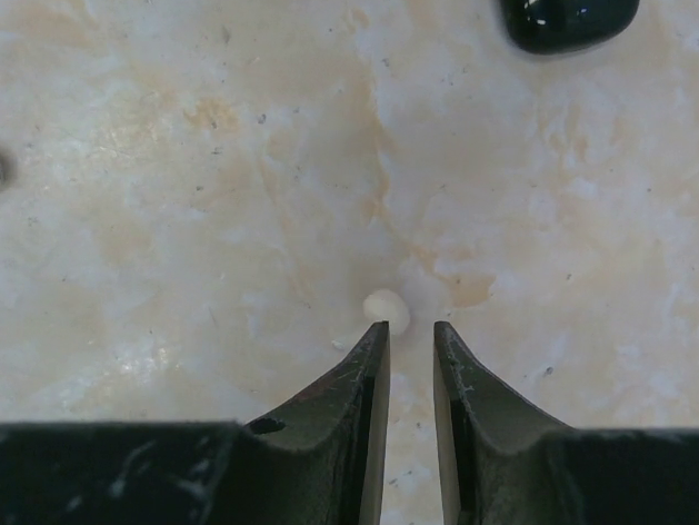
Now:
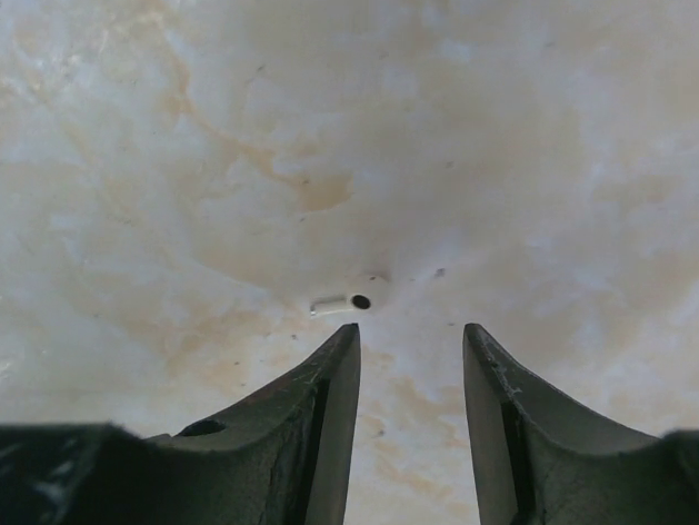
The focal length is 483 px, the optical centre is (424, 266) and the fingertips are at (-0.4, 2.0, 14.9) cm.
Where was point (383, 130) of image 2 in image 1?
[524, 244]
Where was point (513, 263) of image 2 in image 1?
[606, 366]
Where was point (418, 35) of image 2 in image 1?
[560, 173]
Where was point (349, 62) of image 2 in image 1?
[508, 188]
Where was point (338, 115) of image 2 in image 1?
[492, 228]
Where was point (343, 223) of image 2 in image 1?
[481, 319]
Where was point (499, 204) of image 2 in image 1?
[601, 313]
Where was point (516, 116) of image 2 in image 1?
[621, 242]
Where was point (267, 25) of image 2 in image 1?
[455, 154]
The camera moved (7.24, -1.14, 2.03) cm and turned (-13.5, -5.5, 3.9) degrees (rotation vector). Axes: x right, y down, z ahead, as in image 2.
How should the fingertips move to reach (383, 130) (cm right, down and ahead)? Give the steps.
Same point in image 1: (524, 244)
Lens distortion: small
Without the rotation = (524, 244) rotated by (13.5, 5.5, -3.9) degrees = (573, 115)
Disparity in x = 573 - 383 = 190 px
Pixels from centre = 573 - 424 = 149 px
Depth = (focal length · move right - pixels from centre · move ahead) / disparity = (483 · 7.24 - 149 · 2.03) / 190 = (3496.92 - 302.47) / 190 = 3194.45 / 190 = 16.8 cm
Right of the camera = (x - centre x) · depth / focal length = (383 - 424) · 16.8 / 483 = -1.4 cm
Down from the camera = (y - centre y) · depth / focal length = (130 - 266) · 16.8 / 483 = -4.7 cm
Offset = (right, down, depth) - fingertips = (-1.4, -4.7, 16.8) - (-0.4, 2.0, 14.9) = (-1.0, -6.7, 1.9) cm
Between the fingers? no
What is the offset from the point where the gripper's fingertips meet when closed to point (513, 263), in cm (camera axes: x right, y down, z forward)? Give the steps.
Same point in image 1: (606, 366)
Lens distortion: small
Without the rotation = (606, 366) rotated by (13.5, 5.5, -3.9) degrees = (660, 238)
Disparity in x = 660 - 513 = 147 px
Pixels from centre = 660 - 424 = 236 px
Depth = (focal length · move right - pixels from centre · move ahead) / disparity = (483 · 7.24 - 236 · 2.03) / 147 = (3496.92 - 479.08) / 147 = 3017.84 / 147 = 20.5 cm
Right of the camera = (x - centre x) · depth / focal length = (513 - 424) · 20.5 / 483 = 3.8 cm
Down from the camera = (y - centre y) · depth / focal length = (263 - 266) · 20.5 / 483 = -0.1 cm
Offset = (right, down, depth) - fingertips = (3.8, -0.1, 20.5) - (-0.4, 2.0, 14.9) = (4.2, -2.1, 5.6) cm
Between the fingers? no
